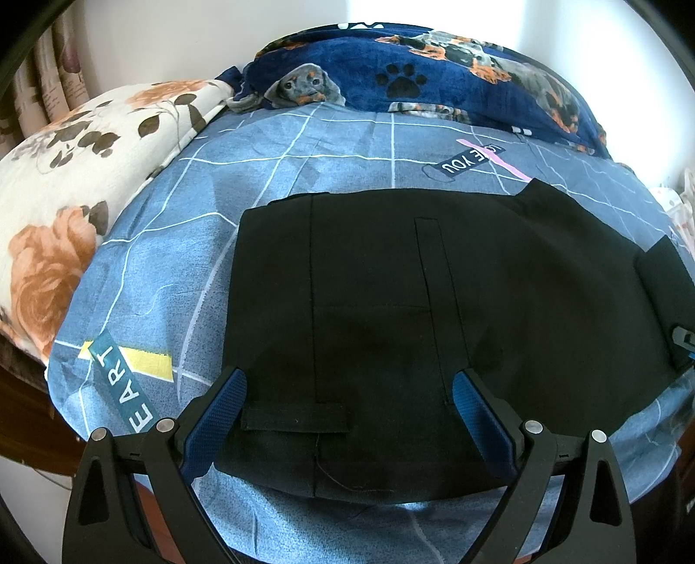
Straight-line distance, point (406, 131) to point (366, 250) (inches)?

approx 10.3 in

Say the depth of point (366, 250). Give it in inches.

That's 5.7 in.

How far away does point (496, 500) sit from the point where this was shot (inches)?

Roughly 3.3 in from the viewpoint.

